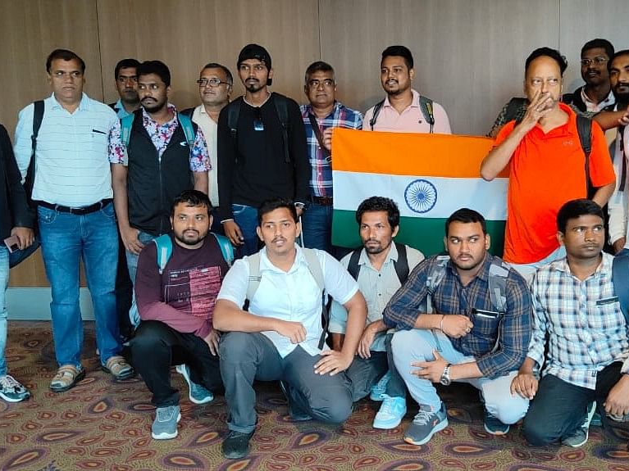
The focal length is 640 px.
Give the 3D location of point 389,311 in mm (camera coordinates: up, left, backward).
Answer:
(-349, -342, -2907)

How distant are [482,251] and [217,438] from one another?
143 centimetres

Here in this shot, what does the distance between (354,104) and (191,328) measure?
2473mm

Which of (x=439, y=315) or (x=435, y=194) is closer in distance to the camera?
(x=439, y=315)

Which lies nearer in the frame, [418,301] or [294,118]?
[418,301]

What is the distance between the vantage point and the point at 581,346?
2.61 metres

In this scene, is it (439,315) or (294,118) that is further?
(294,118)

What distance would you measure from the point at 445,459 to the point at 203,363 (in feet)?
4.06

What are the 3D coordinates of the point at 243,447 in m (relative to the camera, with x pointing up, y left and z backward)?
(-0.89, 0.30, -2.68)

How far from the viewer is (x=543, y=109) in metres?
2.73

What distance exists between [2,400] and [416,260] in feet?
7.44

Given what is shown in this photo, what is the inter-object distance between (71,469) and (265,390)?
1077 mm

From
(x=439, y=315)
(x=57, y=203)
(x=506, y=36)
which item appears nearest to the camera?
(x=439, y=315)

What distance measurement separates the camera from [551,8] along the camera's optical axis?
4493 millimetres

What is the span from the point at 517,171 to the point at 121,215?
6.93 ft

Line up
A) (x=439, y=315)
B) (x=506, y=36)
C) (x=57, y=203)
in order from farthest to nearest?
(x=506, y=36) → (x=57, y=203) → (x=439, y=315)

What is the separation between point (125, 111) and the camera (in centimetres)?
418

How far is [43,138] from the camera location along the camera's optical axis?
342 centimetres

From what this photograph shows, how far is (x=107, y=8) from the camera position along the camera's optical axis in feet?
16.3

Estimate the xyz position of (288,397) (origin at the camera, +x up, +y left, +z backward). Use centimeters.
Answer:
(-77, 12, -303)

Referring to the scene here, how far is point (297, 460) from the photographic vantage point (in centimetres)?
262

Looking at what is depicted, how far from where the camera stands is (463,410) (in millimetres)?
3043

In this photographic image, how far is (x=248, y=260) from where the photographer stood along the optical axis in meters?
2.95
